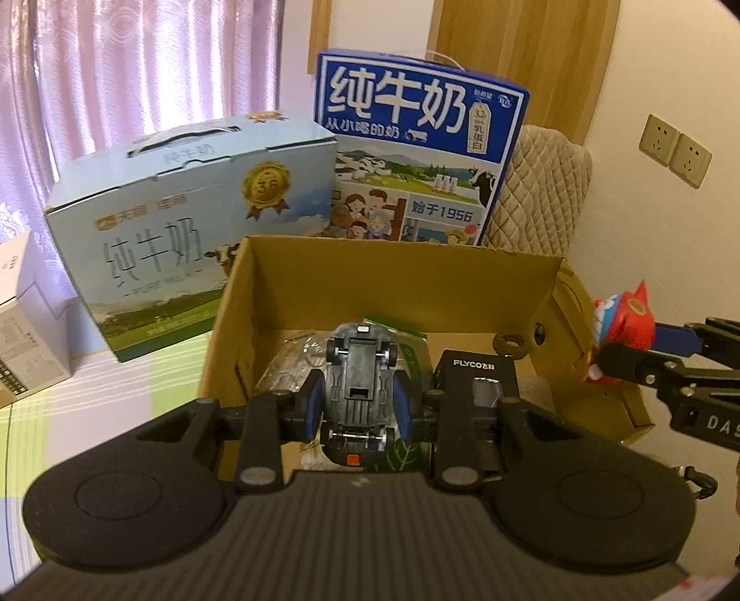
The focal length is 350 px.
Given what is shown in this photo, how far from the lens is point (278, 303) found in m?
0.347

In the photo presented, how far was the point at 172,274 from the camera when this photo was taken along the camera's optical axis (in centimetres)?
29.0

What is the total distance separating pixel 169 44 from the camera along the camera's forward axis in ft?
2.436

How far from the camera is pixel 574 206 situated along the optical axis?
2.167ft

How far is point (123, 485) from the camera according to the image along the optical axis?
4.8 cm

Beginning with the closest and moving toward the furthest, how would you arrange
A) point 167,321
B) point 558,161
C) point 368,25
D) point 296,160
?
point 296,160 → point 167,321 → point 368,25 → point 558,161

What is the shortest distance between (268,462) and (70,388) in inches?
14.84

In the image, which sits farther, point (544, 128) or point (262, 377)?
point (544, 128)

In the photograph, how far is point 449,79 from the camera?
0.947ft

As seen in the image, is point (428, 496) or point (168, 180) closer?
point (428, 496)

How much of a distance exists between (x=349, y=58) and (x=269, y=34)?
0.858 m

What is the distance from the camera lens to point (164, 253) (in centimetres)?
27.0

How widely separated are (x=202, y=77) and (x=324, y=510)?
3.979ft

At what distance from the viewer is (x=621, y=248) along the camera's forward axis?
2.046ft

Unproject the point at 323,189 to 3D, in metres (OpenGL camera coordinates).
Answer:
(-0.037, 0.103, -0.328)

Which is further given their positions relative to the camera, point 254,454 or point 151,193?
point 151,193

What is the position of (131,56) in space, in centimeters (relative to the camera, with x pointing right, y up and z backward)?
(-72.4, 75.2, -70.4)

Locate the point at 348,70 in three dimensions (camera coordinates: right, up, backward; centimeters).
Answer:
(-1.2, 22.6, -29.5)

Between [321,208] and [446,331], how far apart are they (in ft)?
0.656

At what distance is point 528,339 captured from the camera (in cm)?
39.3

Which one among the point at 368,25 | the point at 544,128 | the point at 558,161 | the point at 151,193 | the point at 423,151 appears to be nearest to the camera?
the point at 151,193

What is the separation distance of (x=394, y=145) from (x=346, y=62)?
0.105 m

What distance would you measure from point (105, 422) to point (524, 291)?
18.49 inches
